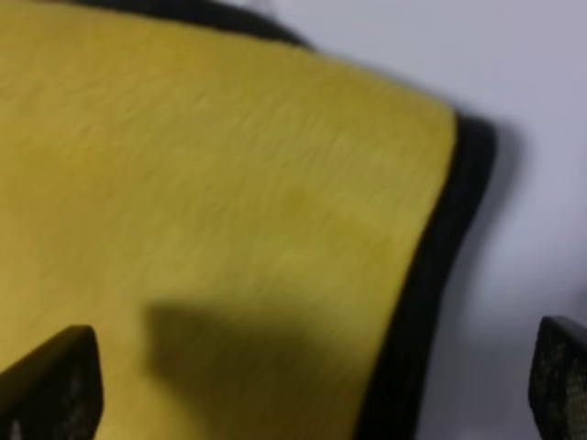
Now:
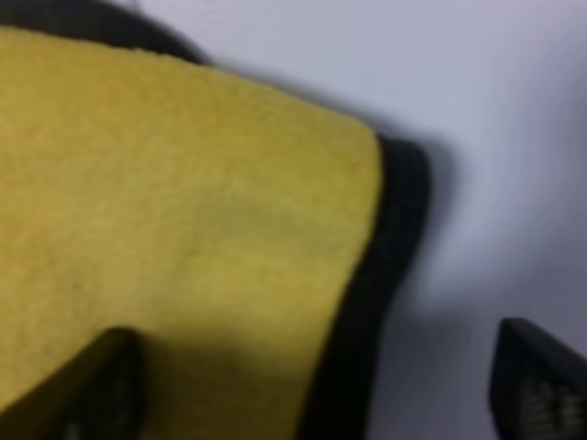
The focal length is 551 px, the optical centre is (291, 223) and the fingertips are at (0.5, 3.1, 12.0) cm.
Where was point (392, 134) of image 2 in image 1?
[467, 112]
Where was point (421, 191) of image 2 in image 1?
[487, 158]
